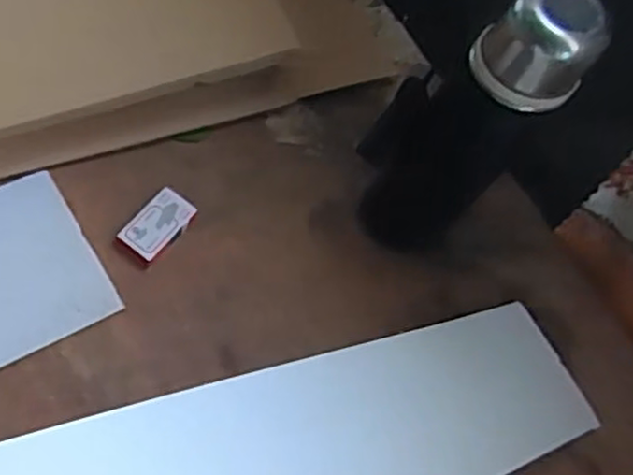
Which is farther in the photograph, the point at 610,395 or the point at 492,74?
the point at 610,395

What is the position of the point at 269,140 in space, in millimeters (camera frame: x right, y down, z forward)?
(-48, -93, 709)

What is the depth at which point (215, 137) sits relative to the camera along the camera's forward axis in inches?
27.28

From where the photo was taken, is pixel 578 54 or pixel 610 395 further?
pixel 610 395

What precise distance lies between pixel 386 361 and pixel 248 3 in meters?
0.367

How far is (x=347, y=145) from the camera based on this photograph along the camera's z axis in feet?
2.374

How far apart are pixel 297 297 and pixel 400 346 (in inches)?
4.25

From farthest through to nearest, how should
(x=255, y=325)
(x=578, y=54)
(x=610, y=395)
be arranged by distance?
(x=610, y=395) → (x=255, y=325) → (x=578, y=54)

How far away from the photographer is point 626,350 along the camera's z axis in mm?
723

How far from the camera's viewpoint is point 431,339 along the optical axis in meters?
0.597

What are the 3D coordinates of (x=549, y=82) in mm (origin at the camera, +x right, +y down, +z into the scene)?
(142, -98, 519)

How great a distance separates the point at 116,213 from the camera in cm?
62.2

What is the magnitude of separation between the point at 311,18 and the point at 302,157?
0.177m

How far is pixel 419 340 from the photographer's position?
58.6cm

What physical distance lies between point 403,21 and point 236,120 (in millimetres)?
243

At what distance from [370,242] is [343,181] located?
0.225 ft

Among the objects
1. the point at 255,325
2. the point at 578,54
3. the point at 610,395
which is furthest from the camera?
the point at 610,395

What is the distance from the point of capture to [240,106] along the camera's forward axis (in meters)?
0.682

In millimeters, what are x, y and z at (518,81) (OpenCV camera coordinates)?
(124, -100, 519)

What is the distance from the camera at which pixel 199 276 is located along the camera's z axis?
24.50 inches

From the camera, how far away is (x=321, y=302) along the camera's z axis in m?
0.638

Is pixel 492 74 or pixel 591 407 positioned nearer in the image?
pixel 492 74

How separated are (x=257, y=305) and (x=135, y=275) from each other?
0.108 meters
